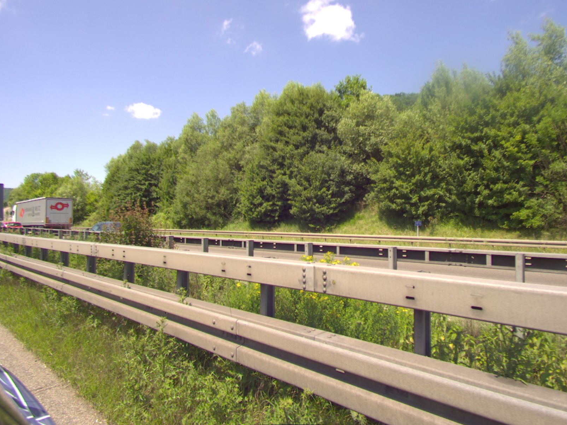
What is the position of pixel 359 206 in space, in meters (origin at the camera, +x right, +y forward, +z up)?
(6.61, 30.66, 0.49)

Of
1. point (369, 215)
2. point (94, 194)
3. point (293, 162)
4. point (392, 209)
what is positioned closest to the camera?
point (392, 209)

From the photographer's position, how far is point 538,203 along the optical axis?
1885cm

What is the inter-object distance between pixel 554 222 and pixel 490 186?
3986mm

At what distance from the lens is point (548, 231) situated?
1895cm

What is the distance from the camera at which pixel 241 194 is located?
116 feet

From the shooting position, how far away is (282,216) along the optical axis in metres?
33.7

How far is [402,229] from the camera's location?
2470cm

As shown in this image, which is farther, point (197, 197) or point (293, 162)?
point (197, 197)

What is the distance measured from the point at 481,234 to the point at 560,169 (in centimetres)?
509

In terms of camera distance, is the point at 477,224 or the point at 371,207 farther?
the point at 371,207

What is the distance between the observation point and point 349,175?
29.0m

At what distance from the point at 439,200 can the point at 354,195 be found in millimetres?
7603

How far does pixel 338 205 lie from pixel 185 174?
21.6 meters

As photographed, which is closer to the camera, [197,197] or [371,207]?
[371,207]

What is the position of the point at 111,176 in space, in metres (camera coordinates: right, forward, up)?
(-31.36, 65.48, 6.35)

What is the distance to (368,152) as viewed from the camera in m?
31.2

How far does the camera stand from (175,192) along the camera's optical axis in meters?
40.7

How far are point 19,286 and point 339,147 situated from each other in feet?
88.6

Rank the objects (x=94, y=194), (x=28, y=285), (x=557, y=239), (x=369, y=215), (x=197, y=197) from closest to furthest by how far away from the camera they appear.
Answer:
(x=28, y=285) < (x=557, y=239) < (x=369, y=215) < (x=197, y=197) < (x=94, y=194)

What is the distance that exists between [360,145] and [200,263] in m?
24.7

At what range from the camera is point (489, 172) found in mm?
20079

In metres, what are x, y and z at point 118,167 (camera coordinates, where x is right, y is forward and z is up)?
(-30.86, 67.42, 8.16)
